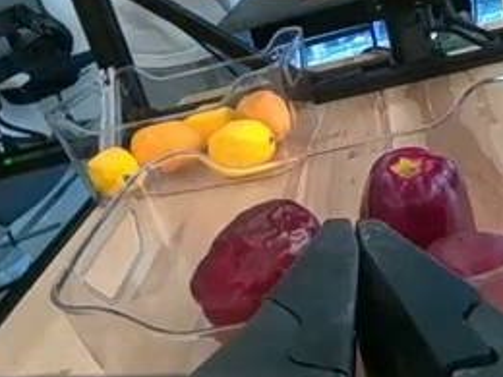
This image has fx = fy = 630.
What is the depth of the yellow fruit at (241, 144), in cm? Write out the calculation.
Actual size ≈ 6.5 cm
Edges: (209, 144), (275, 144)
Size in the image = 275 − 209 = 66 px
Distance from the camera = focal length × actual size ÷ size in the image = 630 × 6.5 ÷ 66 = 62.0 cm
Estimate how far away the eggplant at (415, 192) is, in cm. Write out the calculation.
Actual size ≈ 6.5 cm
Edges: (371, 170), (474, 223)
Size in the image = √((474 − 371)² + (223 − 170)²) = 116 px
Distance from the camera = focal length × actual size ÷ size in the image = 630 × 6.5 ÷ 116 = 35.3 cm
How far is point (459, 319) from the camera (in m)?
0.069
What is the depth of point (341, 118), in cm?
70.5
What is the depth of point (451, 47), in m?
0.764
